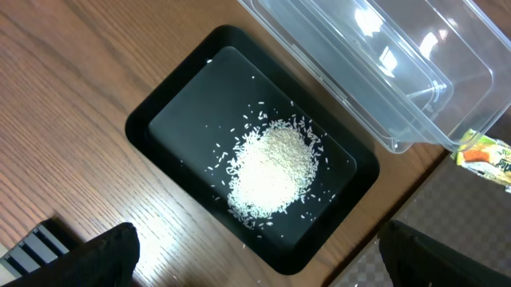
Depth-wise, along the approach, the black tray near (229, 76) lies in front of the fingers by 28.2 cm.
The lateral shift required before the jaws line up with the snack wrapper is 31.9 cm to the right.
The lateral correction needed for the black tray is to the left.
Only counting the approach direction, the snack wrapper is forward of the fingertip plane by 24.3 cm.
